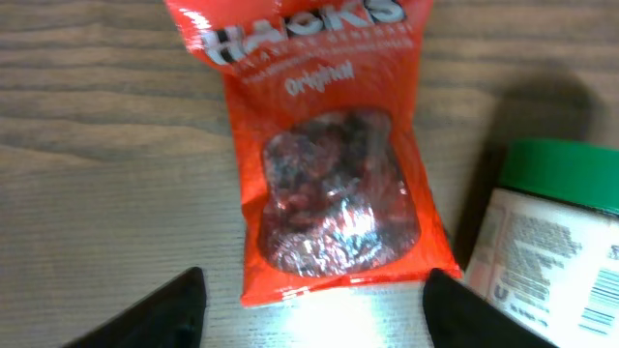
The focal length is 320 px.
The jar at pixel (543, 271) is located 0.10m from the end effector's fingertips.
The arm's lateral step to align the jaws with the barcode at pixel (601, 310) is 0.11m to the right.
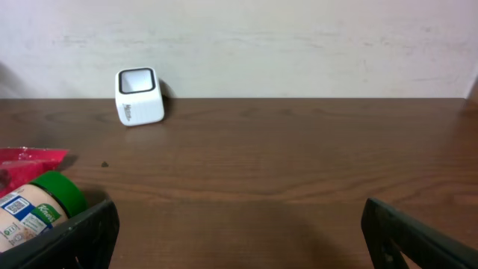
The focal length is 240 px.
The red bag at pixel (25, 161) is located 0.39m from the end effector's fingertips.
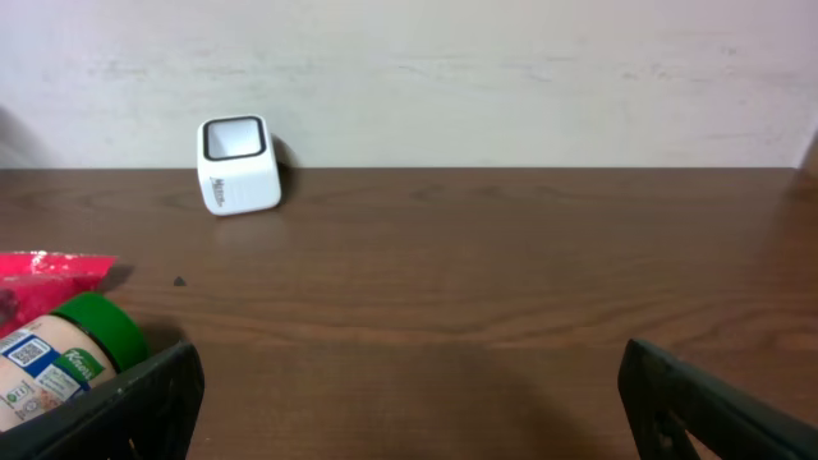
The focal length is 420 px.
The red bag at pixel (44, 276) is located 0.39m from the end effector's fingertips.
